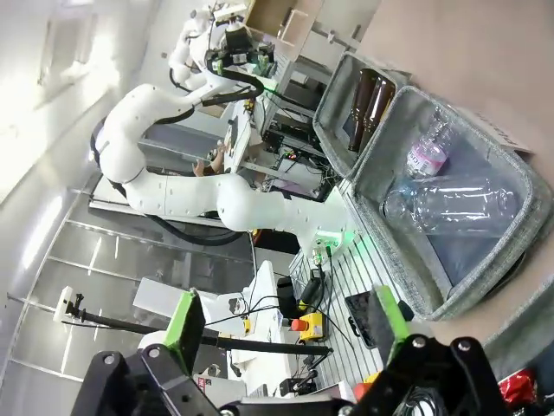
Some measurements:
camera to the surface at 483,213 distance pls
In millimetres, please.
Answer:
Approx. 366 millimetres
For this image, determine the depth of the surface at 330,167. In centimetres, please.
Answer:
Approx. 229.5 centimetres
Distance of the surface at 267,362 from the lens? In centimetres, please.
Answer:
Approx. 99.3 centimetres
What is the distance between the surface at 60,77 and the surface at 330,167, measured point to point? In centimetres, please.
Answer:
Approx. 249.3 centimetres
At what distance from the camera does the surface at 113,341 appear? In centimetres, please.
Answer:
Approx. 248.2 centimetres
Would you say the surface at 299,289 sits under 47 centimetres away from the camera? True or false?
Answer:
False
